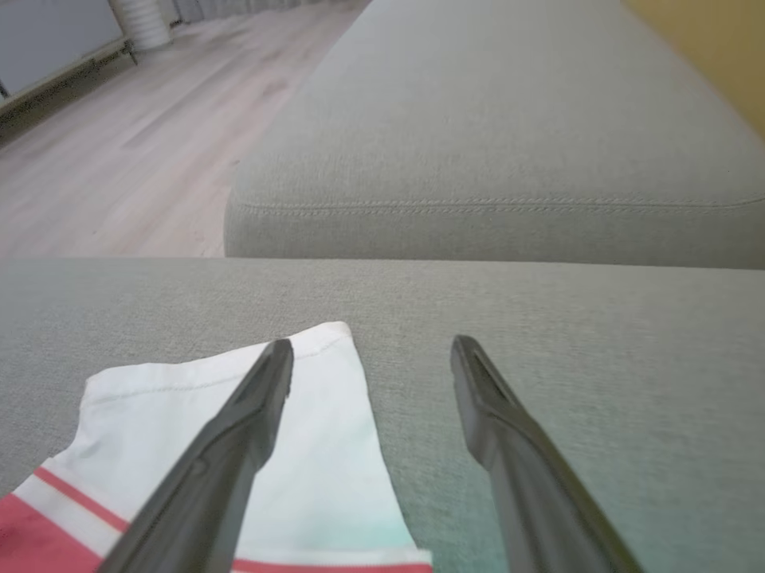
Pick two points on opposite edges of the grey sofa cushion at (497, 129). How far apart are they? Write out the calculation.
Actual size ≈ 49.5 cm
Endpoints: (273, 124), (755, 135)
Size in pixels = √((755 - 273)² + (135 - 124)²) = 482 px
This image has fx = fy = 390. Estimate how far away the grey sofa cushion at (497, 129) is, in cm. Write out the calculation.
Depth = focal length × actual size / size in pixels = 390 × 49.5 / 482 = 40.1 cm
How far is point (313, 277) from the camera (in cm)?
24.2
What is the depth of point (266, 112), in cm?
148.7
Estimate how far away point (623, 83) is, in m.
0.404
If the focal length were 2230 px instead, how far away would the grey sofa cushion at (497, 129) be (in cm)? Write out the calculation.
Depth = focal length × actual size / size in pixels = 2230 × 49.5 / 482 = 229.0 cm
